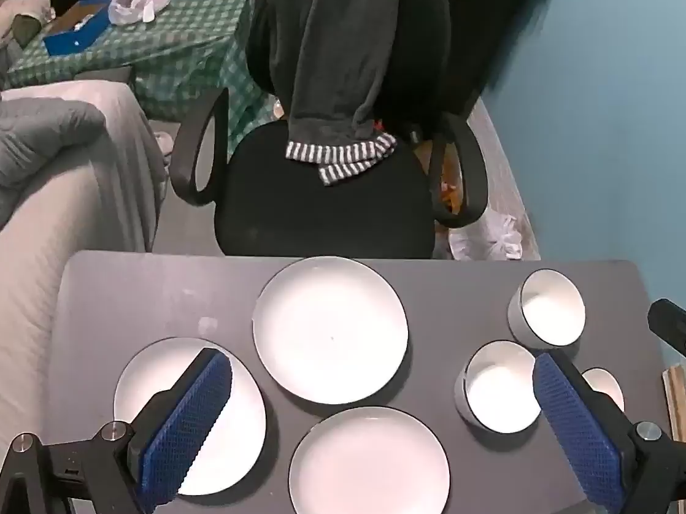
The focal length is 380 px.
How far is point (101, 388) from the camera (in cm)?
32.3
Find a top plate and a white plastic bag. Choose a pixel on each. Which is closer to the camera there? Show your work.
Top plate: pixel (329, 324), depth ≈ 42.8 cm
White plastic bag: pixel (135, 3), depth ≈ 105.1 cm
Comparison: 42.8 < 105.1
Answer: top plate
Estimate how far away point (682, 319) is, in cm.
13.5
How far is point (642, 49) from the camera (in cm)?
53.6
